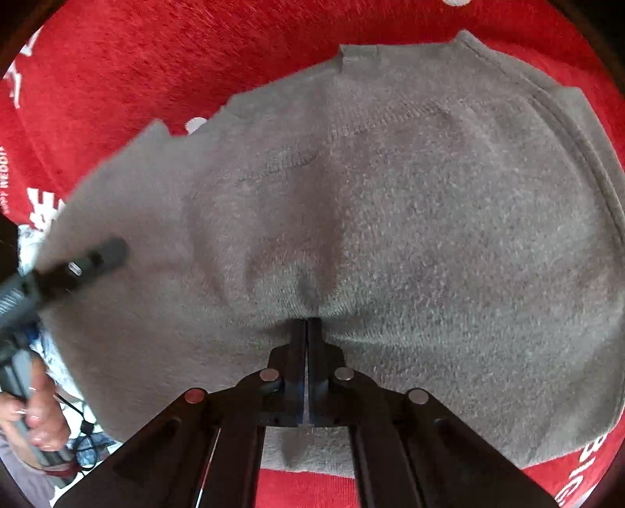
Which is nearer in depth, the point at (133, 345) or the grey knitted garment at pixel (410, 219)? Answer in JSON.
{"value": "grey knitted garment at pixel (410, 219)"}
Which is nearer in depth, the point at (331, 200) or the point at (238, 167)? Answer in JSON.
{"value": "point at (331, 200)"}
Which is nearer in depth, the point at (289, 211) or the point at (480, 208)? Answer in JSON.
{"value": "point at (480, 208)"}
At what distance from the camera does the point at (461, 374) appear, in cm? Answer in JSON.
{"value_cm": 8.9}
Tell me how far it is between the grey knitted garment at pixel (410, 219) and the point at (133, 345). Measure in cm. Answer in JSON.
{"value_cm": 19.9}
How far away does the point at (445, 274) sit from the point where this was shot, in cm? Answer in JSON.
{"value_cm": 9.8}
If you stretched a string from the point at (238, 167) straight to the point at (461, 374), how long would it be, in cm? Answer in JSON.
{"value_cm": 18.1}
